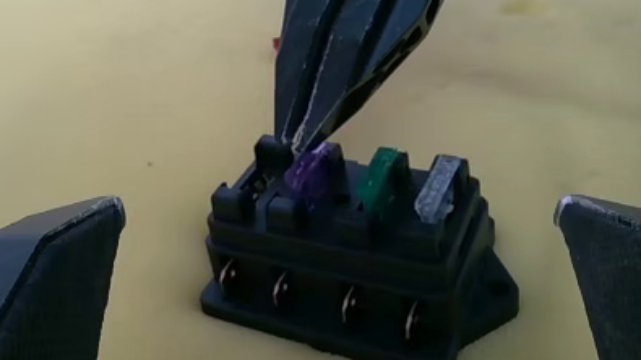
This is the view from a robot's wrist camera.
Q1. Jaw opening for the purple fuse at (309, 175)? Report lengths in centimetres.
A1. 1.0

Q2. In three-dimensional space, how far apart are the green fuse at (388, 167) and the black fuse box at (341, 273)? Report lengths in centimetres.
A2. 2.6

